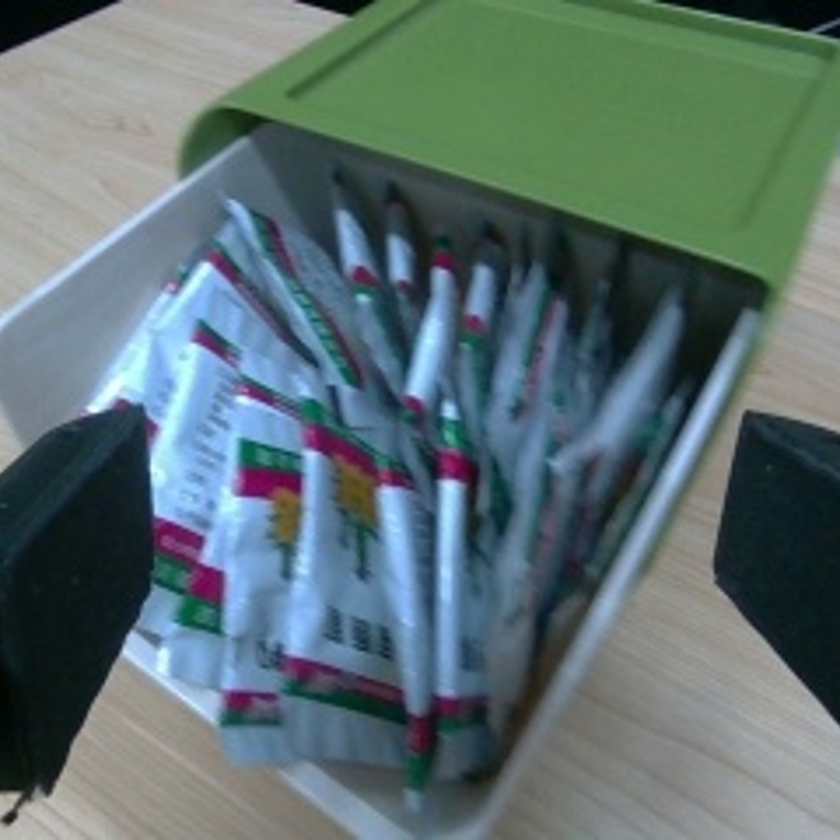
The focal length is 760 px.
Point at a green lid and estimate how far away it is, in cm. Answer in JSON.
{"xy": [645, 113], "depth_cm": 19.5}
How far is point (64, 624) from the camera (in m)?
0.074
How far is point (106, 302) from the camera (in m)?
0.188
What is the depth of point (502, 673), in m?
0.152
